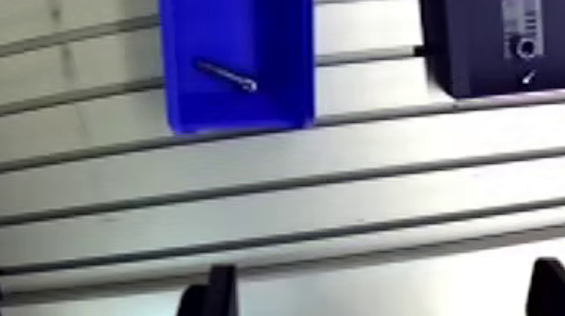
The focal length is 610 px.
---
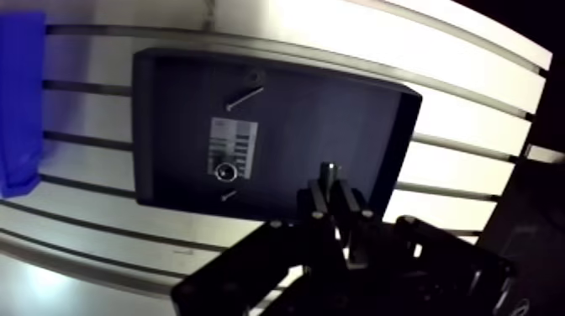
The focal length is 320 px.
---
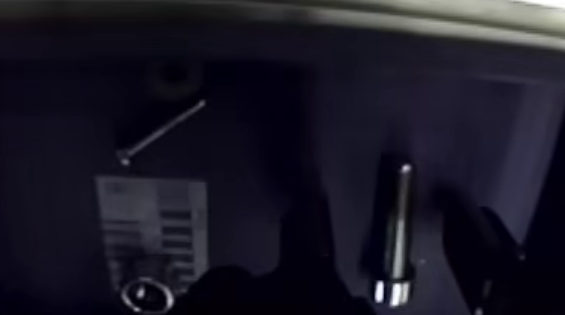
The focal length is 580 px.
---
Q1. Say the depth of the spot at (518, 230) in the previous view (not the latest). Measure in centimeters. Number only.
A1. 165.3

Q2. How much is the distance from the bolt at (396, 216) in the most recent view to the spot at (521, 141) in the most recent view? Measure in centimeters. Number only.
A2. 4.7

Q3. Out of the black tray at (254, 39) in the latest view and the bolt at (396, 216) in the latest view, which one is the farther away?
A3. bolt

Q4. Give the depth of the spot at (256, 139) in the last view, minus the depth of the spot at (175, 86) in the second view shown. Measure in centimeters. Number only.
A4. -6.2

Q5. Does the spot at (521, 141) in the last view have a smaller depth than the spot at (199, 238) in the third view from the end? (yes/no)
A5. Yes

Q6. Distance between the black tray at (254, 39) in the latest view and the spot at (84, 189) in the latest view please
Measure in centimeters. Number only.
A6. 7.8

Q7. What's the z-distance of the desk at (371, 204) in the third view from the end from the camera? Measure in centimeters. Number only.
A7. 51.7

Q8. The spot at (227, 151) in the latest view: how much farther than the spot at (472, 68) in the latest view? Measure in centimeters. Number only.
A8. 3.7

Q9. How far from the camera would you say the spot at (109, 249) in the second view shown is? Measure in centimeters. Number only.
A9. 31.6

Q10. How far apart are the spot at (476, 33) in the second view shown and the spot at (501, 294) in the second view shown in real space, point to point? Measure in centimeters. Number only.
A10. 22.7

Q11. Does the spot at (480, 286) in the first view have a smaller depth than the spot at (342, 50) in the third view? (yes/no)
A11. No

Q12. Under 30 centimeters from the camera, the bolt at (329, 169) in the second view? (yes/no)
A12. Yes

